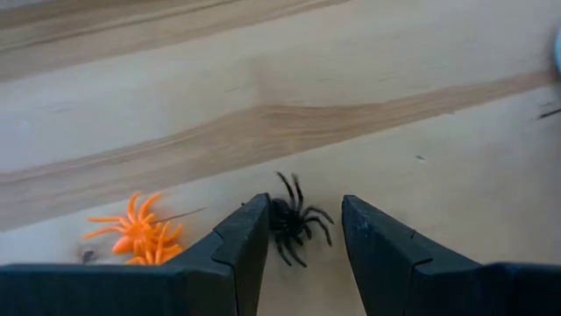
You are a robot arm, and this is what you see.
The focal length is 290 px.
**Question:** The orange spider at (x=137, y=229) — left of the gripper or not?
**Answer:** Yes.

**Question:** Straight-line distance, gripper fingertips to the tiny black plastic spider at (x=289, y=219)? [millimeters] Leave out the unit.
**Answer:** 9

